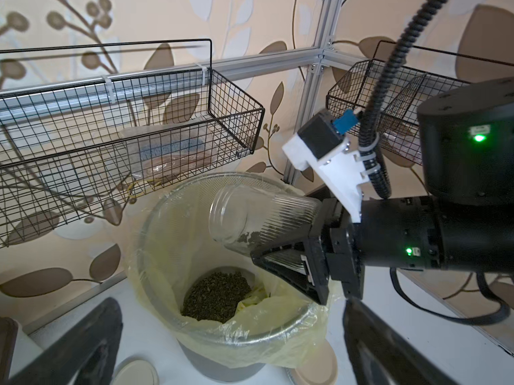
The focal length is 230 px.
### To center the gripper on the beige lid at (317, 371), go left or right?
Right.

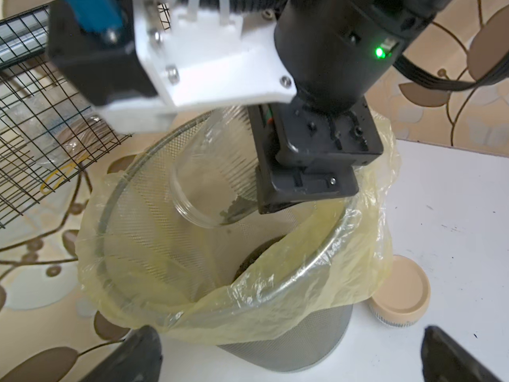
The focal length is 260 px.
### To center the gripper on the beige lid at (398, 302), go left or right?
Right.

